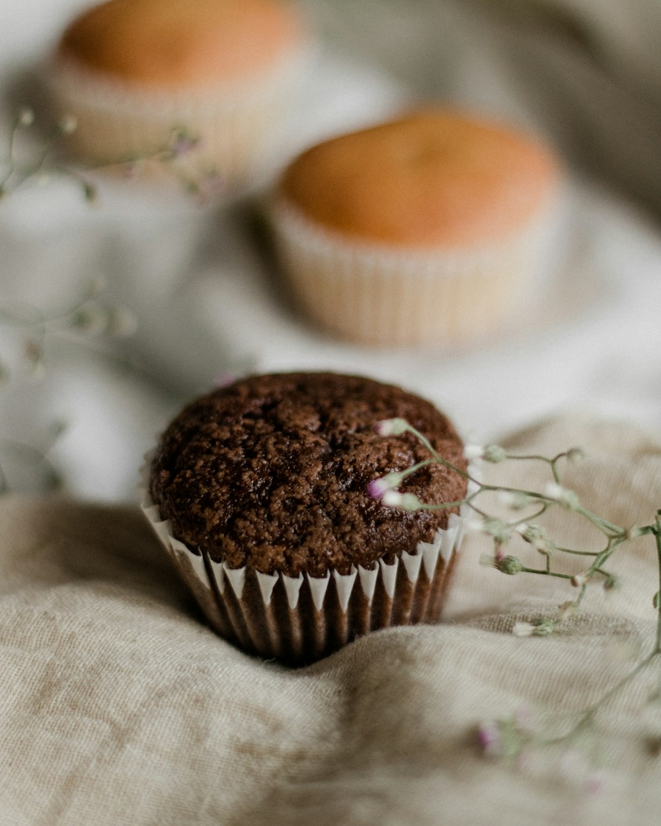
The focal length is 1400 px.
[request] Can you tell how far the pleated paper liner at pixel [312, 600] is from the camera? Use centimetres. Tell me briefly.
[reply] 27.5 cm, roughly.
[request] Quick sanity check: the chocolate muffin at pixel [306, 509] more than 18 cm out from the camera? Return a boolean.
[reply] True
[request] how far between the chocolate muffin at pixel [306, 509] and the pleated paper liner at pixel [312, 600]
Use centimetres. Answer in a sentence.
[reply] It's about 1.9 cm.
[request] I want to know how far the surface at [3, 696] is from the camera. Use centimetres. Tell me briefly.
[reply] 26.1 cm or so.
[request] From this vantage point, how far off is the surface at [367, 250]? Use centimetres. Tell me briefly.
[reply] Somewhere near 40.6 cm.
[request] Give me the range from the camera to the surface at [0, 533]. Use centimetres. Tell me briefly.
[reply] Depth: 30.7 cm.
